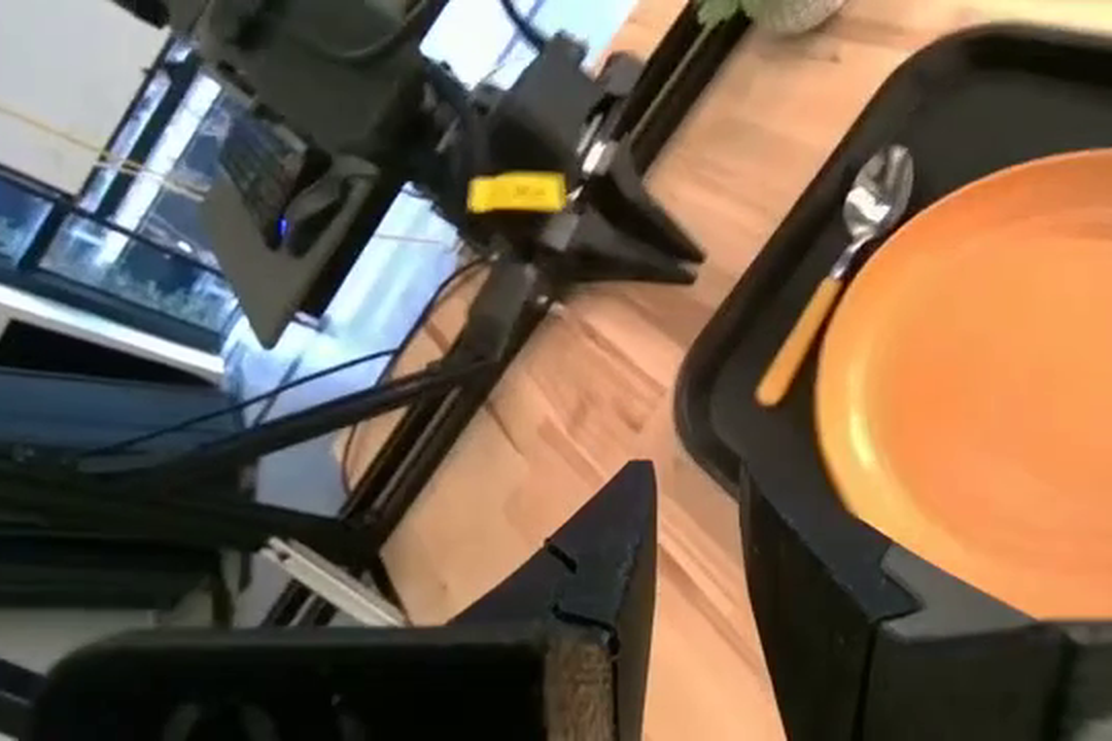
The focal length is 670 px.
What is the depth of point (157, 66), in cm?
245.7
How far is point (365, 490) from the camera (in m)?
0.693
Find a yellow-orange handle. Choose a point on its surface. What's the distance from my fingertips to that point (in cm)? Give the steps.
Where the fingertips would meet: at (706, 485), depth ≈ 10.9 cm
Yellow-orange handle: at (781, 371), depth ≈ 45.9 cm
Ahead = object depth - fingertip depth = 45.9 - 10.9 = 35.0 cm
Right of the fingertips ≈ 8.5 cm
Down from the fingertips ≈ -1.9 cm
Straight-line distance = √(ahead² + right² + down²) = √(35.0² + 8.5² + (-1.9)²) = 36.1 cm
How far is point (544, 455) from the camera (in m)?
0.582
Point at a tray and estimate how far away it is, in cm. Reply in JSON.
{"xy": [1014, 93], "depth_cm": 43.5}
